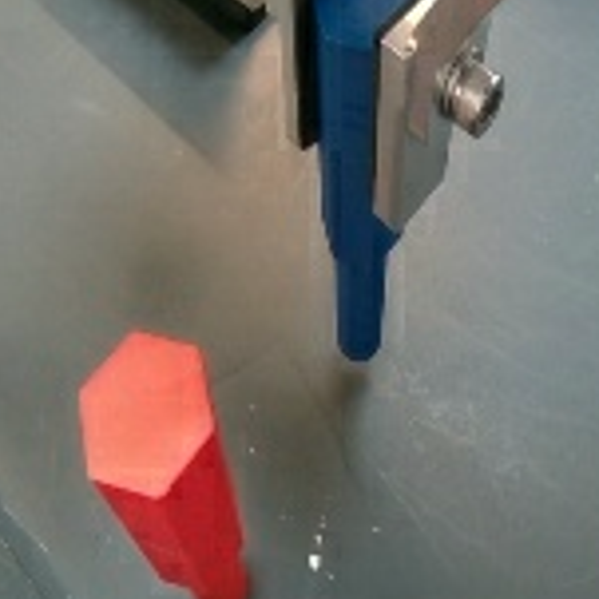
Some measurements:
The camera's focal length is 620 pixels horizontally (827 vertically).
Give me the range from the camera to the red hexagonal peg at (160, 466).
9.8 centimeters
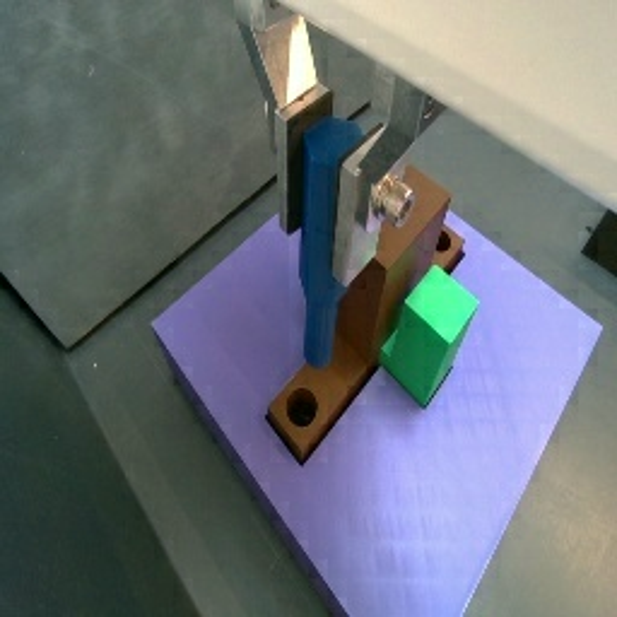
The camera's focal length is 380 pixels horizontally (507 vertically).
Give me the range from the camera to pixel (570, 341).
26.0 centimeters
